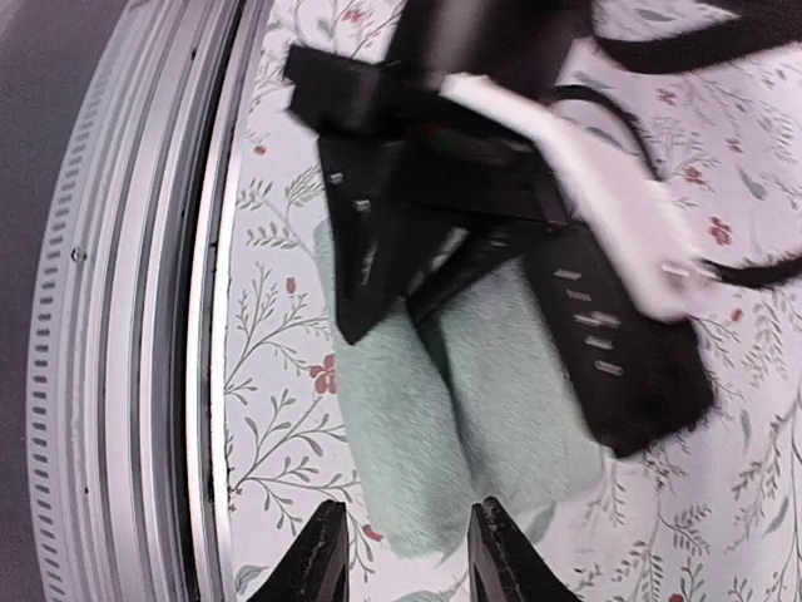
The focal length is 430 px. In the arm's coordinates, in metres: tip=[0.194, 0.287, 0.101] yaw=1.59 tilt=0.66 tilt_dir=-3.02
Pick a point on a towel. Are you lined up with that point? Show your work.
Towel: pixel (491, 395)
Going straight down, the gripper lands at: (418, 482)
Gap right in the picture: about 0.030 m
Gap up in the picture: about 0.028 m
Picture right, in the arm's axes = (cos(yaw), sin(yaw)) = (cos(1.59), sin(1.59)) = (-0.019, 1.000)
Picture up, in the arm's axes = (-sin(yaw), cos(yaw)) = (-1.000, -0.019)
Move = gap right * picture right + gap up * picture up = 0.030 * (-0.019, 1.000) + 0.028 * (-1.000, -0.019) = (-0.029, 0.029) m
Goal = tip + move = (0.194, 0.287) + (-0.029, 0.029) = (0.165, 0.316) m
Length of the move = sqrt((-0.029)^2 + 0.029^2) = 0.041 m
Lined up (within 0.02 m)? 0.041 >= 0.02, so no
